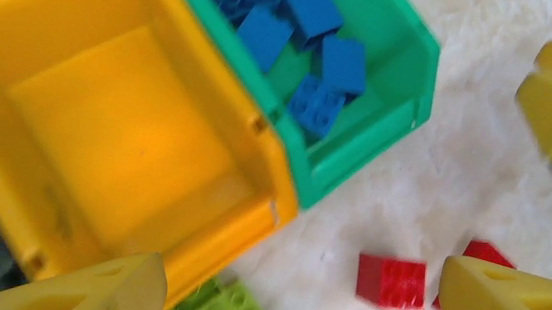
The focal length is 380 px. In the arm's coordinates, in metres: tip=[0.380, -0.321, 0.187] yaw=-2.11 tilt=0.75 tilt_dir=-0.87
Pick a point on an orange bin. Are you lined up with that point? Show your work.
Orange bin: at (115, 123)
Where the gripper would land, going straight down: (236, 249)
Gap right in the picture ≈ -0.079 m
Gap up in the picture ≈ 0.077 m
Picture right, in the arm's axes = (cos(yaw), sin(yaw)) = (cos(-2.11), sin(-2.11)) = (-0.513, -0.858)
Picture up, in the arm's axes = (-sin(yaw), cos(yaw)) = (0.858, -0.513)
Move = gap right * picture right + gap up * picture up = -0.079 * (-0.513, -0.858) + 0.077 * (0.858, -0.513) = (0.107, 0.028) m
Target = tip + move = (0.380, -0.321) + (0.107, 0.028) = (0.487, -0.293) m
Length of the move = sqrt(0.107^2 + 0.028^2) = 0.111 m
Lined up (within 0.02 m)? 0.111 >= 0.02, so no
